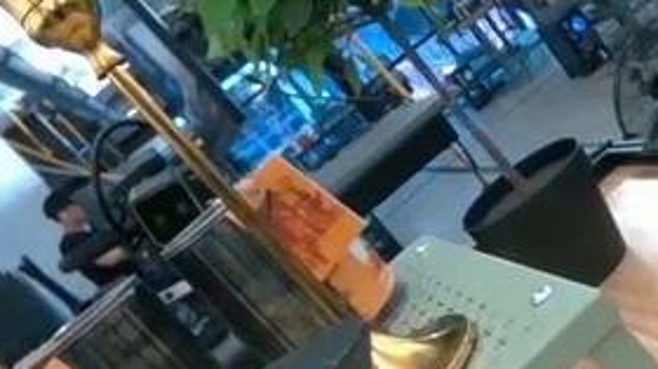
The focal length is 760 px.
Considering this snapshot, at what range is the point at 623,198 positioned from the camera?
68.9 centimetres

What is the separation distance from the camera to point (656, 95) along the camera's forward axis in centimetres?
273.6

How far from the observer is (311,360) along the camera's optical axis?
9.0cm

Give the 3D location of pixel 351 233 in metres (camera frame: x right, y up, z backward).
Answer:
(0.012, -0.023, -0.357)

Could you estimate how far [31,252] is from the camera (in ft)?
15.49

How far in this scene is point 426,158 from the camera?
3.643 feet

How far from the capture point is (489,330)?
0.26m

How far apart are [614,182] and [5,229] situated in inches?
176.73

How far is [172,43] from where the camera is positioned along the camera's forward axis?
1093mm

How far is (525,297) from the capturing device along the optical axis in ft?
0.86

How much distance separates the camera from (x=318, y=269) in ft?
1.16

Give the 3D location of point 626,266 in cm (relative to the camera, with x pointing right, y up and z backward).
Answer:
(23.5, -6.5, -57.0)

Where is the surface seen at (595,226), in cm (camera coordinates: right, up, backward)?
(21.2, -3.3, -57.8)
